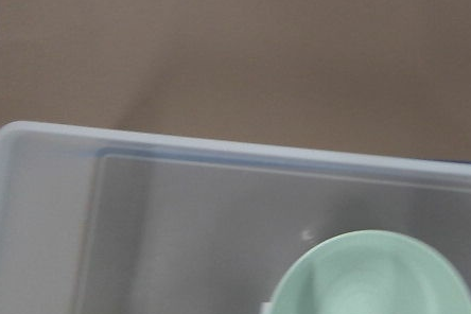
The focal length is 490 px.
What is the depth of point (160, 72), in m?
0.339
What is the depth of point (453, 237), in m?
0.322
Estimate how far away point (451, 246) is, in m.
0.322
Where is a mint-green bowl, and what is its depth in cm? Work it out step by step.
Position in the image: (368, 288)
Edge pixels: (276, 288), (467, 288)
Apparent span = 467 − 276 = 191 px
Actual span ≈ 11.8 cm
Depth = focal length × actual span / apparent span = 490 × 11.8 / 191 = 30.3 cm
